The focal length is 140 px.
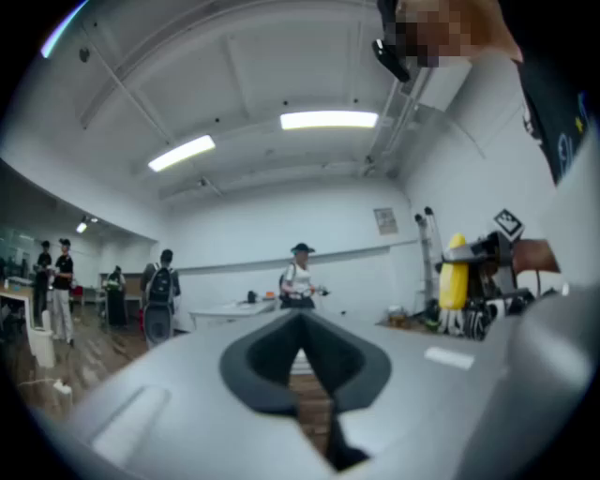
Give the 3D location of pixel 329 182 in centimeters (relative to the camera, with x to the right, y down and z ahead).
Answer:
(61.4, -124.1, 293.1)

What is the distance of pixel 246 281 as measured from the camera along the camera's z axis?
2.545 m

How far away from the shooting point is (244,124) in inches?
69.60

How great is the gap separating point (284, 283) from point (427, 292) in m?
2.706

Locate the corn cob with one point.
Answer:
(454, 281)

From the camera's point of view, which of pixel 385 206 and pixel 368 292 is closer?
pixel 368 292

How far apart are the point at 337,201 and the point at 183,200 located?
3831 mm

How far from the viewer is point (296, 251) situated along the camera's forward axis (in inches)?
73.58

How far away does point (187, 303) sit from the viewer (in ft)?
8.105

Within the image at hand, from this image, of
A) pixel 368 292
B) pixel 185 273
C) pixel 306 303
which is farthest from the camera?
pixel 185 273

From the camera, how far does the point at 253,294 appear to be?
225.4 centimetres

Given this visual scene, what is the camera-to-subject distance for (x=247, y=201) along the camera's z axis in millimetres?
2896

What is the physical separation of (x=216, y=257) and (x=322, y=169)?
2850 mm

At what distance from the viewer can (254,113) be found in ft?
5.490

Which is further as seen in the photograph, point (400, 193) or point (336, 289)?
point (400, 193)

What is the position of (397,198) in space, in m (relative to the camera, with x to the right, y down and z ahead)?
(2.193, -0.930, 2.786)

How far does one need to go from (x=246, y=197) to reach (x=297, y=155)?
1.411 metres

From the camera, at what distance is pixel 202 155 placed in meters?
2.098
